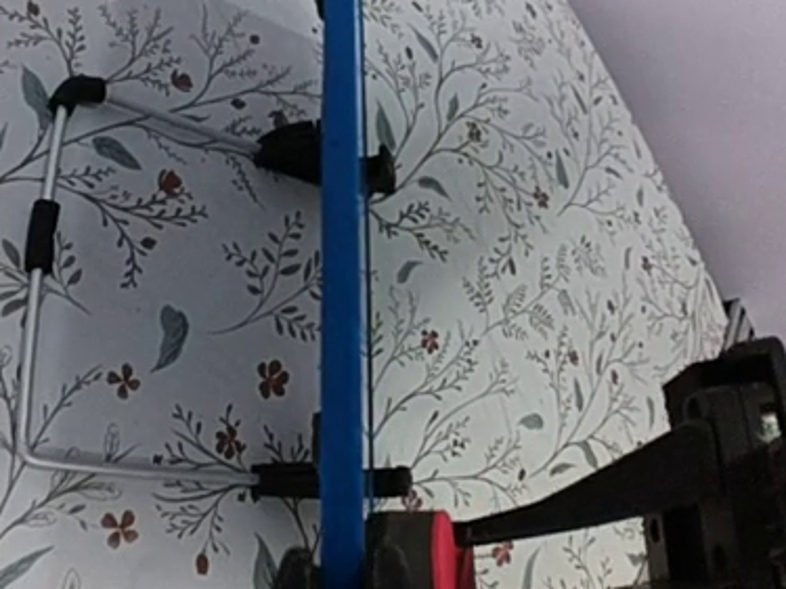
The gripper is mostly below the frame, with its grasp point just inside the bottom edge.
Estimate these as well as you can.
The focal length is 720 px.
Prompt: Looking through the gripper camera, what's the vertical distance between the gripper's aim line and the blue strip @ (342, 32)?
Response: up: 6.3 cm

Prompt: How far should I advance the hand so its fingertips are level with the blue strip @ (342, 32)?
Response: roughly 6.4 cm

